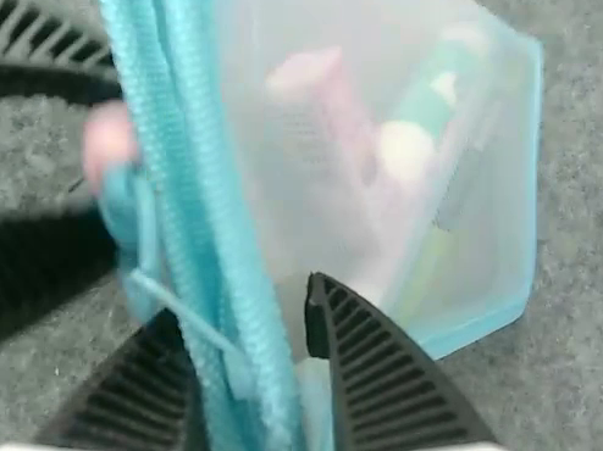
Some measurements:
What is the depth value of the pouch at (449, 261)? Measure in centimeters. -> ~23.0 cm
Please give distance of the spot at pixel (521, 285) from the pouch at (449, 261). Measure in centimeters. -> ~4.3 cm
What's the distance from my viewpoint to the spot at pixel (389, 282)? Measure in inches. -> ~8.5 in
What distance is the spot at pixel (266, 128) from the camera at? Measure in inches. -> ~7.7 in
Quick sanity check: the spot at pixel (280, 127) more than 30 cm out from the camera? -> nope
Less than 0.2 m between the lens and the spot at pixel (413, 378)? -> yep
